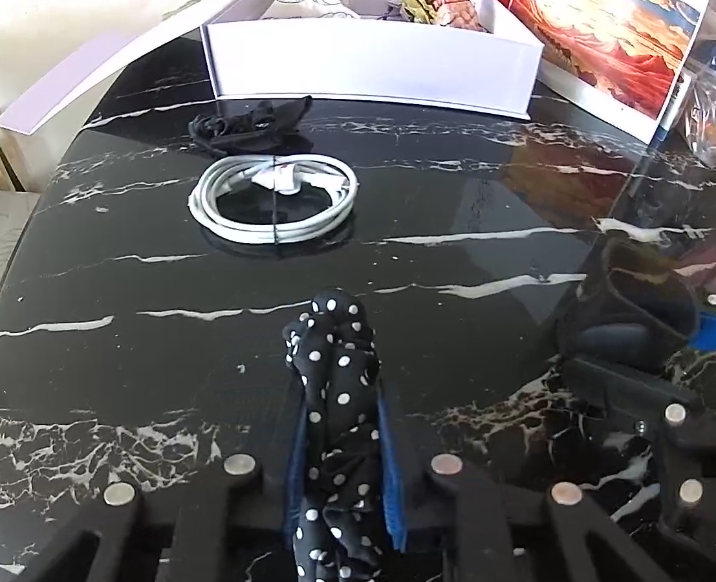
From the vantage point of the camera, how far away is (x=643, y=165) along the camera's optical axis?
0.773ft

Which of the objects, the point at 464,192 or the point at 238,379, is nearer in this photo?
the point at 238,379

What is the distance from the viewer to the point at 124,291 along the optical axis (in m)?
0.155

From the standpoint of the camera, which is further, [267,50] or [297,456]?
[267,50]

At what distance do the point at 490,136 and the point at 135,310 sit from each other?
8.92 inches

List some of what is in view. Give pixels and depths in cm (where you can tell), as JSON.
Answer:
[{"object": "coiled white cable", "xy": [274, 200]}, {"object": "open white box", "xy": [374, 64], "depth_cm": 22.9}, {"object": "bench", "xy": [478, 200], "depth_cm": 19.5}]

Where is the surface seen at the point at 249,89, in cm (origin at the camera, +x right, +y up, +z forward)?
(-7.5, 14.2, 24.7)

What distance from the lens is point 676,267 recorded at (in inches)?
6.97

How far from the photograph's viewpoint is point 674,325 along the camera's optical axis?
0.394 ft

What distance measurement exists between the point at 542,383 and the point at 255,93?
25.3cm

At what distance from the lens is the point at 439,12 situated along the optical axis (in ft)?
0.915

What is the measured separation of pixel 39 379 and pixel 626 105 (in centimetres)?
42.4

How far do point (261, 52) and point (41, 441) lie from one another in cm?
25.3

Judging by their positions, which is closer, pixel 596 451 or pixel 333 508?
pixel 333 508

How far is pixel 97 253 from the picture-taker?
0.166 m

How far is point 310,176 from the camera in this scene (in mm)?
184

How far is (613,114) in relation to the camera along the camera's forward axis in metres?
0.260

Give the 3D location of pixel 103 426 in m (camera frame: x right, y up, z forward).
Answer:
(-0.094, -0.051, 0.120)
